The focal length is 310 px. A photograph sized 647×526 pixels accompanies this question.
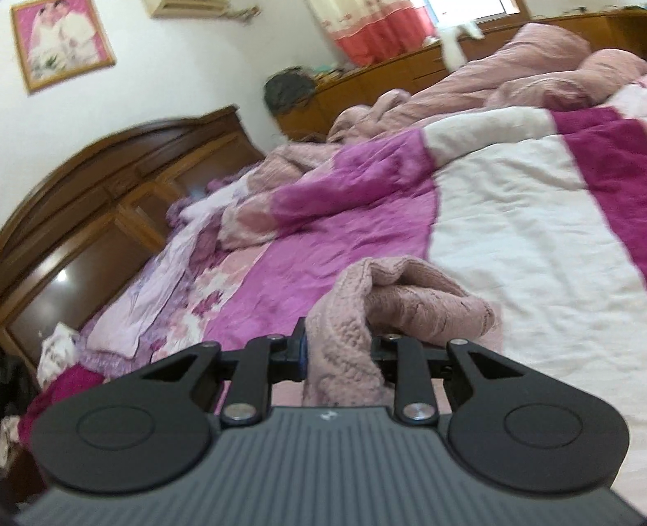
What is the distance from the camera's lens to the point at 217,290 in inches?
26.91

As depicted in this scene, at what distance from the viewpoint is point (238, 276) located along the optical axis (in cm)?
69.7

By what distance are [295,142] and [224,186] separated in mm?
1074

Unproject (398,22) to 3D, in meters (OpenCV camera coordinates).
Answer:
(0.542, -1.751, 1.676)

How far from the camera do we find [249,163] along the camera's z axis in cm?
173.1

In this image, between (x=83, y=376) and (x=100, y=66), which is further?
(x=100, y=66)

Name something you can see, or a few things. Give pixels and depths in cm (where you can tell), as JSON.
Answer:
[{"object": "sweater", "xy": [387, 308]}, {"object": "quilt", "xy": [531, 242], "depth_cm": 33.2}]

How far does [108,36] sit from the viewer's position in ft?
3.42

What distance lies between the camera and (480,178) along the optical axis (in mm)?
476

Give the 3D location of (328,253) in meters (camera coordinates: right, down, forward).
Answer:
(0.010, -0.018, 0.574)

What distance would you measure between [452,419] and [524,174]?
0.51m

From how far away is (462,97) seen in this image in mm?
745

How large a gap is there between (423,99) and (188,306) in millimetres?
913

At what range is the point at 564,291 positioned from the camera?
25.1 cm

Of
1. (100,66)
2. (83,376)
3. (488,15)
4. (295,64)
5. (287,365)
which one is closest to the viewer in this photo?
(287,365)

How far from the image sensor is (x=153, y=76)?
4.427ft

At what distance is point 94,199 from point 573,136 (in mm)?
1568

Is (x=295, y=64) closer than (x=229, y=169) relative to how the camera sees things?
No
